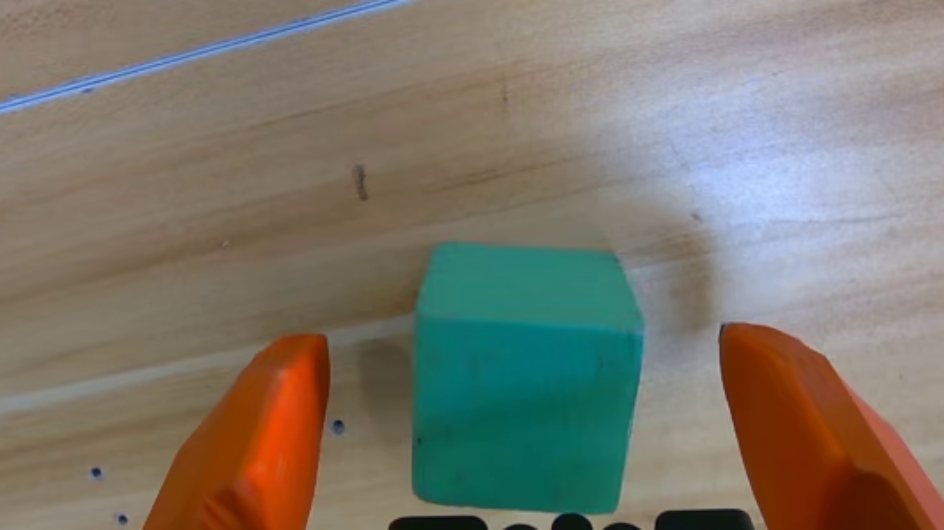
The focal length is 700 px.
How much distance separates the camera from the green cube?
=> ~12.2 cm
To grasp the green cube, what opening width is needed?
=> ~4.0 cm
